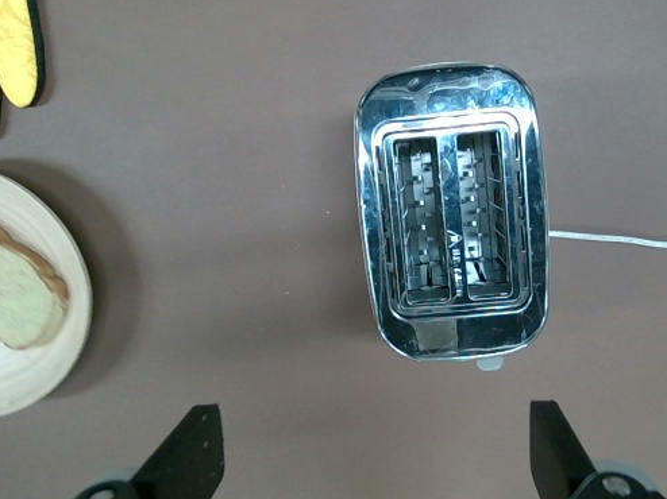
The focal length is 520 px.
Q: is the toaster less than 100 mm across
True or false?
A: False
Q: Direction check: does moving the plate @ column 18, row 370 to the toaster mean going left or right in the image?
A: right
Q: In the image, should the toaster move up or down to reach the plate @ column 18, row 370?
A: down
